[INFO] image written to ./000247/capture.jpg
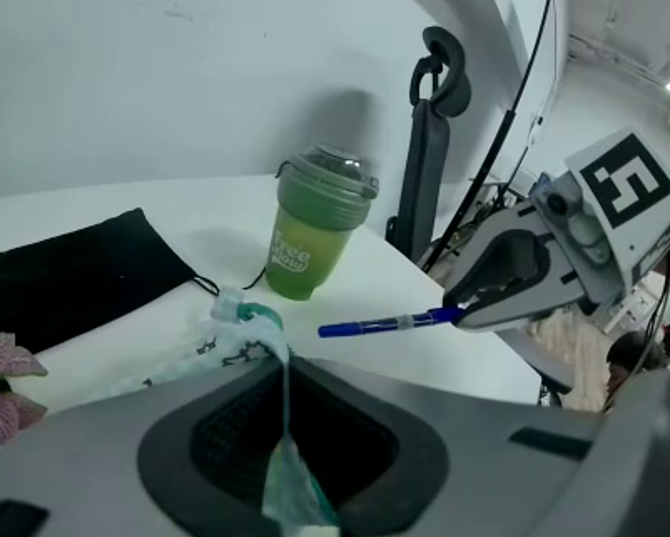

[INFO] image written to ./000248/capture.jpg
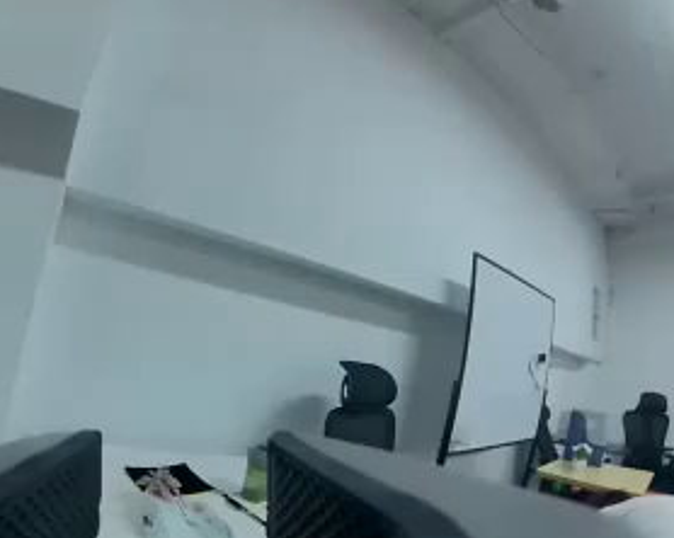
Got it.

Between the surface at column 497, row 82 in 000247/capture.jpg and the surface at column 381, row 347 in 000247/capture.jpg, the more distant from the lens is the surface at column 497, row 82 in 000247/capture.jpg.
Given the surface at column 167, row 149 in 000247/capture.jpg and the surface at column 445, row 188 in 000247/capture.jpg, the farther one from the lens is the surface at column 445, row 188 in 000247/capture.jpg.
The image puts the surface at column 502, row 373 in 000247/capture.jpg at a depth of 11.6 in.
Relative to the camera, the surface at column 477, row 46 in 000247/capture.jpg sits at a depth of 34.9 in.
